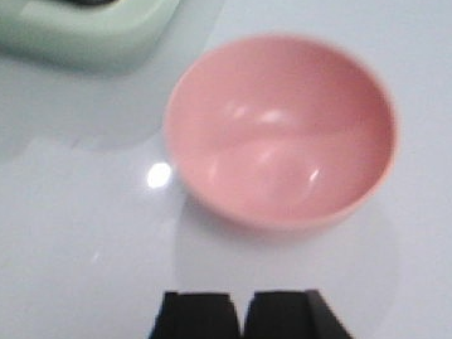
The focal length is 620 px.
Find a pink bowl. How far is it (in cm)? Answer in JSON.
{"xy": [280, 127], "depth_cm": 41.1}
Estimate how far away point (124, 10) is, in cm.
40.2
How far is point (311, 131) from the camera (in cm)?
41.5
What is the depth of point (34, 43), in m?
0.413
